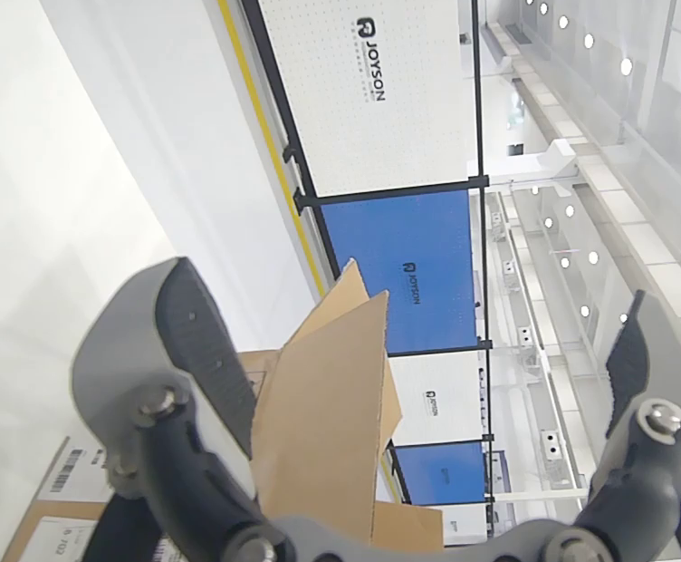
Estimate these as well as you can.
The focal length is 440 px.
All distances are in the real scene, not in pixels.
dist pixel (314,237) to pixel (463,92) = 1.3 m
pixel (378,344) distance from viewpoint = 0.3 m
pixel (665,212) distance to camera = 6.4 m
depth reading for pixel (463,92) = 2.2 m
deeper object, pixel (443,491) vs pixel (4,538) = pixel (443,491)
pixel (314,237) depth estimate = 3.0 m
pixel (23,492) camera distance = 0.3 m
